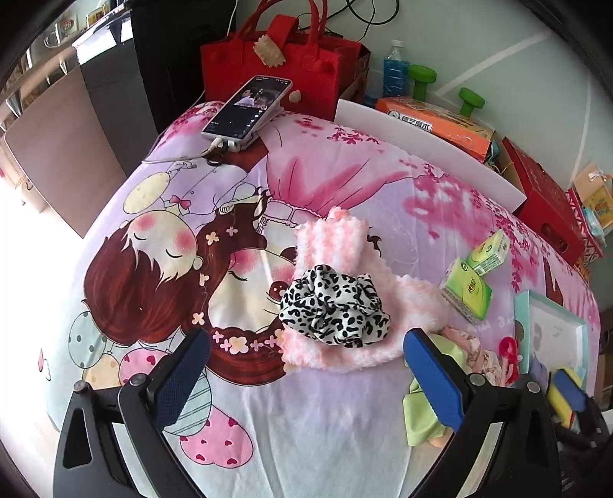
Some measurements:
The camera sees point (482,373) at a depth of 16.8 cm.
Straight-line distance, point (341,144) to point (482,373): 34.5 cm.
Measured from the camera, the farther of point (313,272) and point (341,144) is point (341,144).
Point (279,348) and point (429,117) differ in depth, and the closer of them is point (279,348).
Along the camera's viewing axis, point (184,140) is 27.2 cm out.
